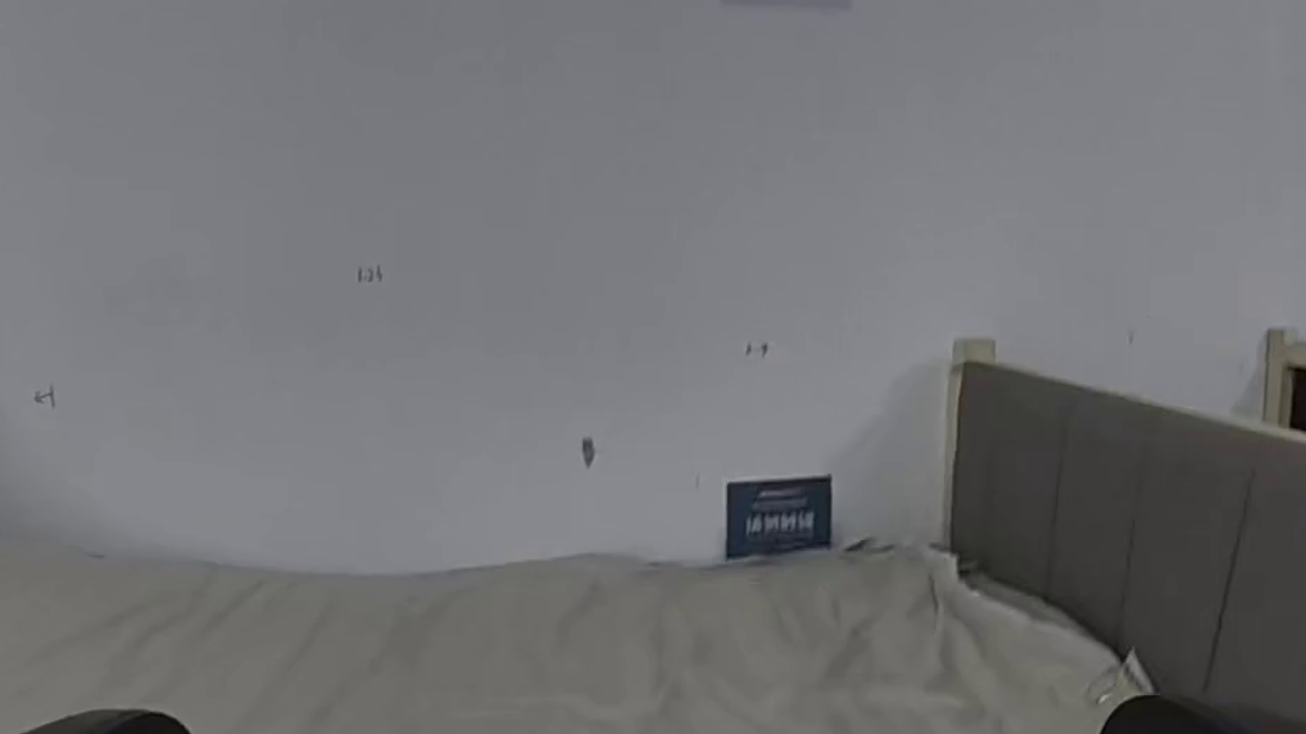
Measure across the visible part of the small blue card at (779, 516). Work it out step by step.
Actual span ≈ 17.8 cm
Opposite edges: (727, 520), (832, 513)
Span in the image = √((832 − 727)² + (520 − 513)²) = 105 px
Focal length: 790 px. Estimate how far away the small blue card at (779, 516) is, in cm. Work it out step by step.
Distance from the camera = focal length × actual span ÷ span in the image = 790 × 17.8 ÷ 105 = 133.9 cm
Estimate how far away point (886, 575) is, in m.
1.072
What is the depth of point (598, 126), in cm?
120.1
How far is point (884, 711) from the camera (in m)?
0.712
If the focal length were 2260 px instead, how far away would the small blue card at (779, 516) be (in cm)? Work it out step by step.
Distance from the camera = focal length × actual span ÷ span in the image = 2260 × 17.8 ÷ 105 = 383.1 cm
